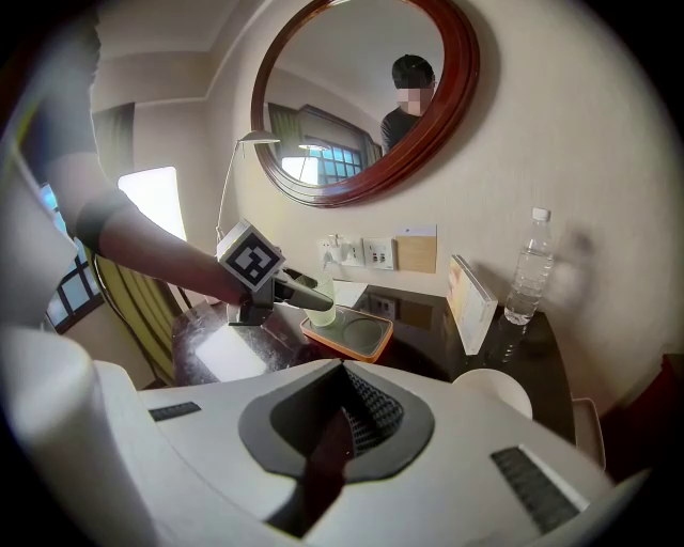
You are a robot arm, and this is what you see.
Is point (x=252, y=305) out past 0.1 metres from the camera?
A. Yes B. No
A
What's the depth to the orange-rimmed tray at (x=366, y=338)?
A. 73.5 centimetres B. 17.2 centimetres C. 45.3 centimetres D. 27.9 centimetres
D
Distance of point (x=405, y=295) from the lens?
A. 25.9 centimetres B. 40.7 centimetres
B
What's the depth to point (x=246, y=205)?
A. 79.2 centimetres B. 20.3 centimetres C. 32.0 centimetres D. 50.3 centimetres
A
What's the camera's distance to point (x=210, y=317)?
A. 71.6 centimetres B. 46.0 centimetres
B
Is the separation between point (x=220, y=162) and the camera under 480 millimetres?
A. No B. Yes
A
